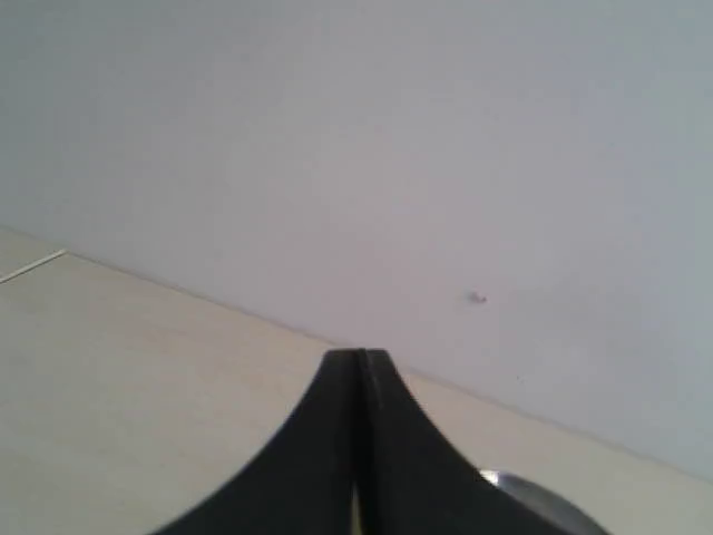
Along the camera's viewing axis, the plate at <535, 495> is 53.1 cm out.
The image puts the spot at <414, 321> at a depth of 68.8 cm.
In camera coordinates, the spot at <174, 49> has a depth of 60.4 cm.
